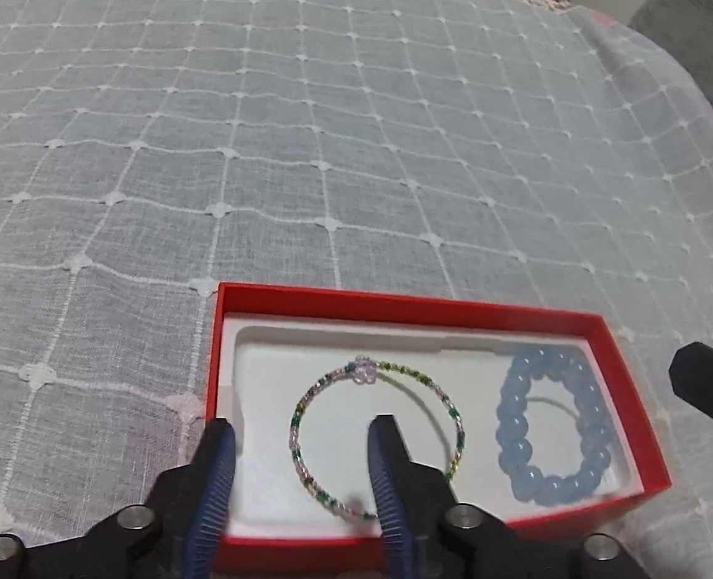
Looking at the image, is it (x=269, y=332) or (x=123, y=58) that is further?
(x=123, y=58)

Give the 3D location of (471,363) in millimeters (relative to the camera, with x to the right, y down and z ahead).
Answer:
(48, 30, 182)

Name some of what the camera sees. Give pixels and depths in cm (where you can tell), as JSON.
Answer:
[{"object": "thin beaded bracelet", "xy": [366, 370]}, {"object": "red box", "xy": [404, 303], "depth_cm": 17.8}, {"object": "blue bead bracelet", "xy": [551, 430]}]

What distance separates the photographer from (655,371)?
280mm

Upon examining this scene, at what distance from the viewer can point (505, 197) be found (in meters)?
0.395

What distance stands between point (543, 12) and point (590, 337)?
0.734 metres

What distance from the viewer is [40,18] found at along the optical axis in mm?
434

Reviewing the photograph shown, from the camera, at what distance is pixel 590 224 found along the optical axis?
406mm

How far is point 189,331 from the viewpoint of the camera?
206 millimetres

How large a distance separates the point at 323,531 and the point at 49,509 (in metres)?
0.107

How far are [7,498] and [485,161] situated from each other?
18.43 inches

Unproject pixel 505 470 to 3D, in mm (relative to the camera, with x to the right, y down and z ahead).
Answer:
(58, 67, 154)

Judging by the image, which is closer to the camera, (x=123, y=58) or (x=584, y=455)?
(x=584, y=455)

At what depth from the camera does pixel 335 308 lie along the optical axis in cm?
17.4

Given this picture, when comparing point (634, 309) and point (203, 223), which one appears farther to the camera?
point (634, 309)

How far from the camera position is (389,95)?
0.490 meters

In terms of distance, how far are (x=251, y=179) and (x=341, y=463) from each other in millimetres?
225

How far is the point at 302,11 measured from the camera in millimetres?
544
